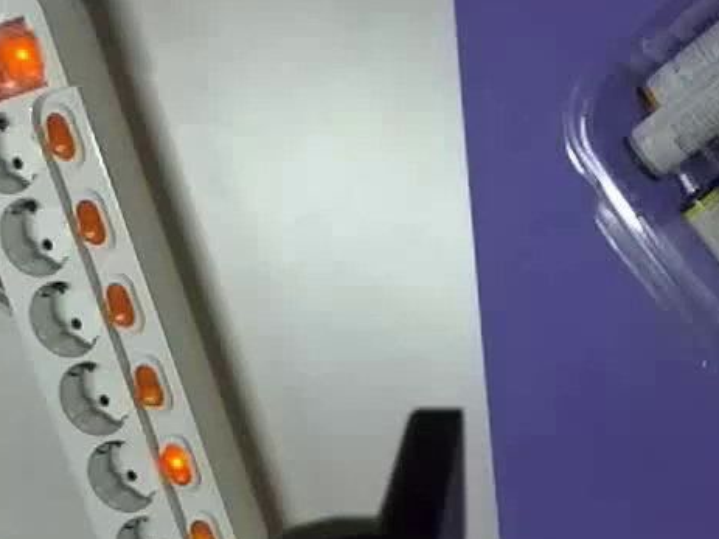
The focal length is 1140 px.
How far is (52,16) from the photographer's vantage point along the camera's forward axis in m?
0.57

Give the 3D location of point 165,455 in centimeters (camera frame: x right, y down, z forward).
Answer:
(-9.5, 9.4, 59.2)

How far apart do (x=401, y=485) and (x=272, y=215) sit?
0.45 m

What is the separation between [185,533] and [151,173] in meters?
0.18

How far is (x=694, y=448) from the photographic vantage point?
0.52 metres

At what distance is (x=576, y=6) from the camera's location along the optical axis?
50.1 centimetres

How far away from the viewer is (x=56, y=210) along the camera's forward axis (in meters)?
0.58

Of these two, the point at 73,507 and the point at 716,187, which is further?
the point at 73,507

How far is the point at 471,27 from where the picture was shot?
523mm

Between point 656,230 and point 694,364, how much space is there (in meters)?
0.07

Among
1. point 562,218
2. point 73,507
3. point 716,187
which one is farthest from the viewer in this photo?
point 73,507

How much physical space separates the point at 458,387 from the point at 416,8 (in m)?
0.18

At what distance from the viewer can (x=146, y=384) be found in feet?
1.93

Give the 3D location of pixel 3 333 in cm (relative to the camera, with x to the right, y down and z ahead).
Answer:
(-18.8, 3.5, 65.9)

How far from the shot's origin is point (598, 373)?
0.53 meters

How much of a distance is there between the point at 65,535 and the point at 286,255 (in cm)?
22.2

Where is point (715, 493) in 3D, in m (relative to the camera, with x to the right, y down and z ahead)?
(0.170, 0.108, 0.524)

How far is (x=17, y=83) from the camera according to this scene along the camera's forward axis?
57.8cm

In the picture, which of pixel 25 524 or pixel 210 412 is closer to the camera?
pixel 210 412

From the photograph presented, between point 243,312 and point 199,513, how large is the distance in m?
0.10

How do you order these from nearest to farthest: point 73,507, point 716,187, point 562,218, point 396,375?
point 716,187 → point 562,218 → point 396,375 → point 73,507

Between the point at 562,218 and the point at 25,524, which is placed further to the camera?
the point at 25,524

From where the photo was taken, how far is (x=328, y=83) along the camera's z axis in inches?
21.89
